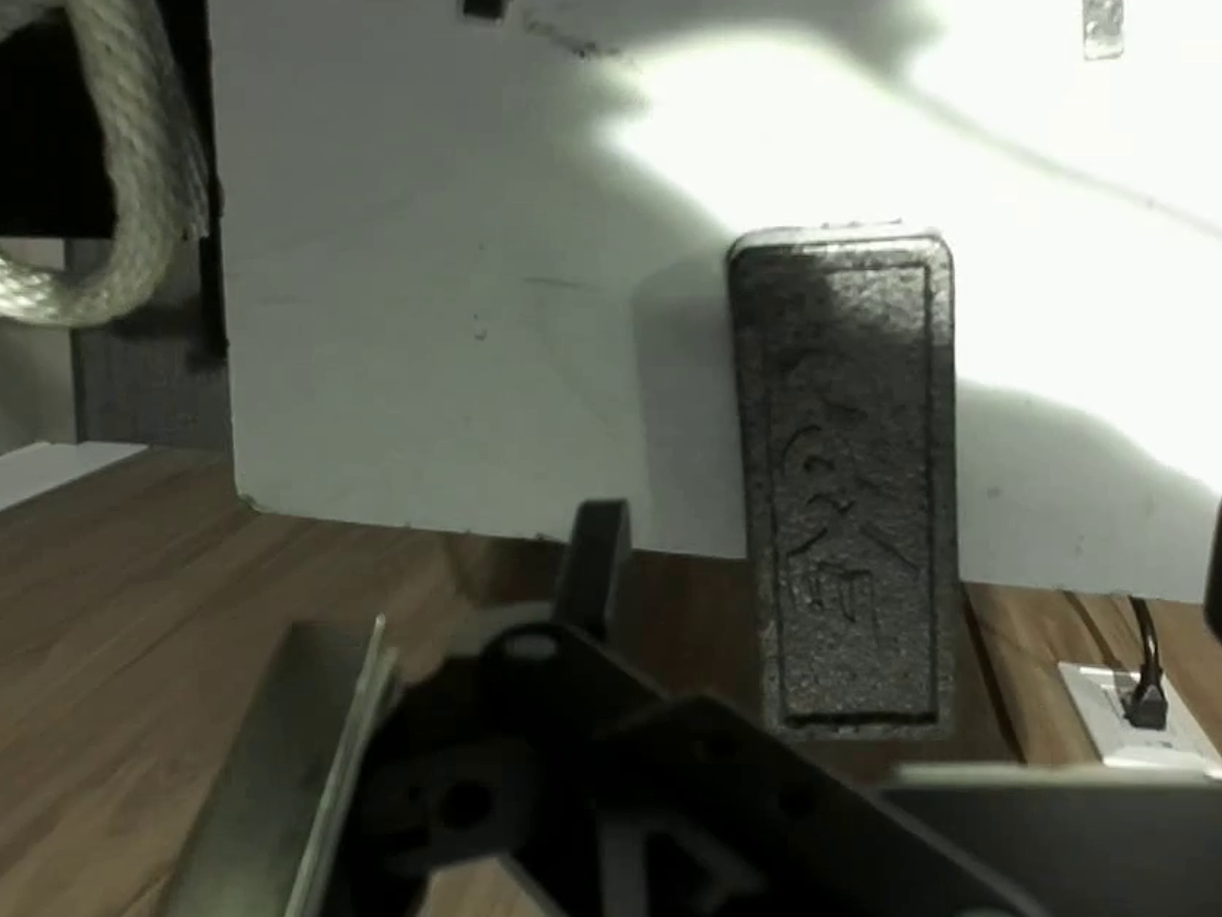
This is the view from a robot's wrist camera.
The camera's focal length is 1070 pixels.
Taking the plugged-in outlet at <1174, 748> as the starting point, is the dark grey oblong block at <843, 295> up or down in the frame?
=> up
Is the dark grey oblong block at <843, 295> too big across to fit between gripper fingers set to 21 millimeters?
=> yes
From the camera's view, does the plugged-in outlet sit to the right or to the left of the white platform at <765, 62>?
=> right
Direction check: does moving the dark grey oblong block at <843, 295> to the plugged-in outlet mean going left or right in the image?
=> right
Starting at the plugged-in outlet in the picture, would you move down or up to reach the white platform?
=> up
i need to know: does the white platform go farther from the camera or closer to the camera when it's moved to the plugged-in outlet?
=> farther
